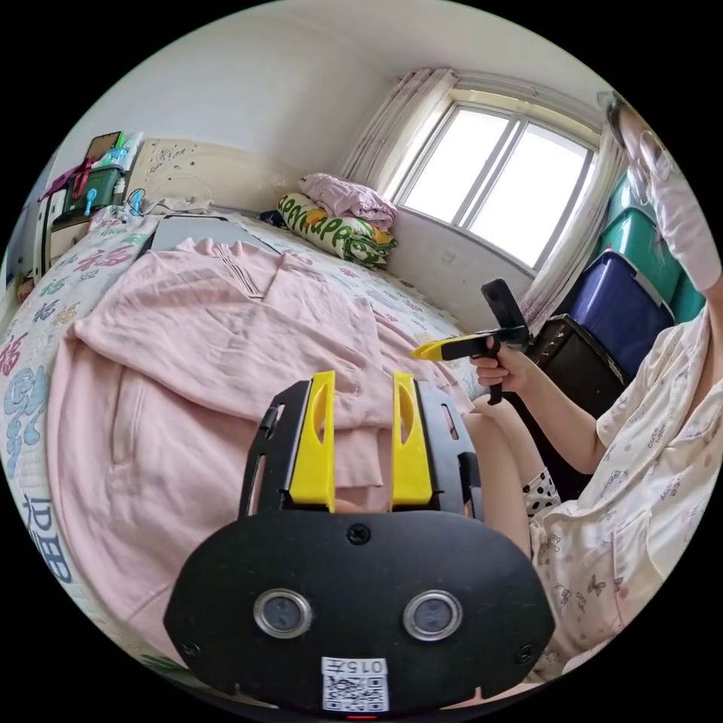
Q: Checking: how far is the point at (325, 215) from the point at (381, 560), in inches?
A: ~99.4 in
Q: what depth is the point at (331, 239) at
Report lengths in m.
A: ~1.862 m
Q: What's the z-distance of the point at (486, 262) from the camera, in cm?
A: ~182.8 cm
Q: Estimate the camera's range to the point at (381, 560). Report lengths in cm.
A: ~4.1 cm
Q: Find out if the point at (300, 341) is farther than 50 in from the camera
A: nope
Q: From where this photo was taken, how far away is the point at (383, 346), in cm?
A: ~64.6 cm
